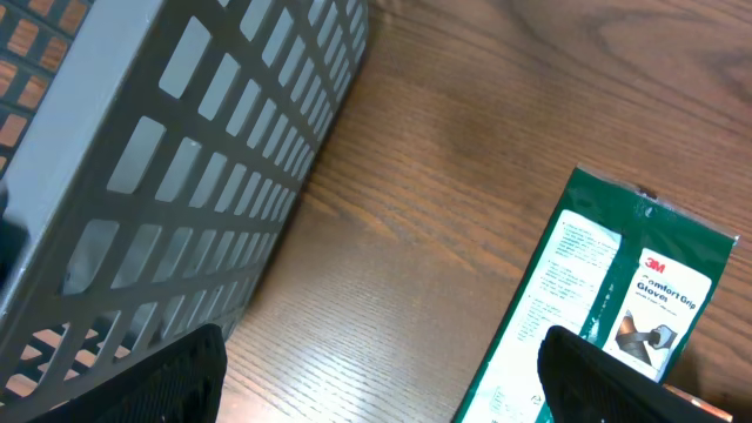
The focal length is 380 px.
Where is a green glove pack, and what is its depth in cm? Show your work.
Pixel: (630, 257)
Edges: (517, 290), (671, 364)
Size in pixels = √((671 − 517)² + (364 − 290)²) = 171 px
True size ≈ 13.2 cm
Distance = focal length × true size / size in pixels = 380 × 13.2 / 171 = 29.3 cm
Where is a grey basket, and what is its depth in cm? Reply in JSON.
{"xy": [166, 153], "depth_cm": 13.3}
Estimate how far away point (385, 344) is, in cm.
33.4
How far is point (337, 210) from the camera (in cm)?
35.3
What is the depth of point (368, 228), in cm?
34.8
